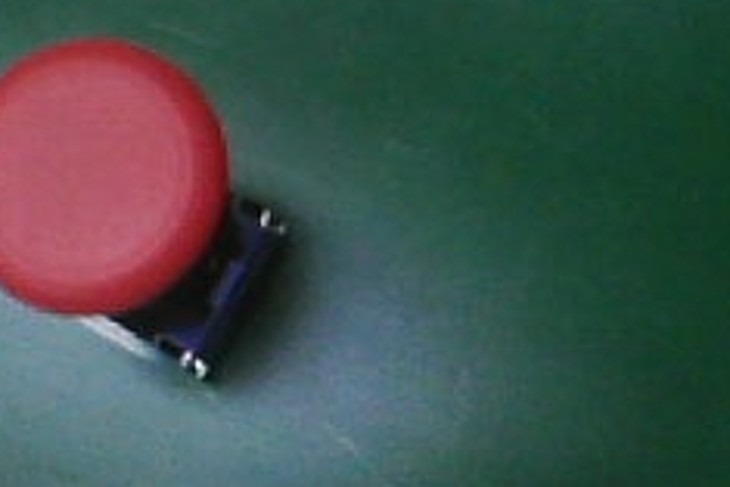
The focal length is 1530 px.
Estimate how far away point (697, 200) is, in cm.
27.1
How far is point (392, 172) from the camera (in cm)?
27.7
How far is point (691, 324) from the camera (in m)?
0.267
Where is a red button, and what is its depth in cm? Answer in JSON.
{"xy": [91, 153], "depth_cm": 19.4}
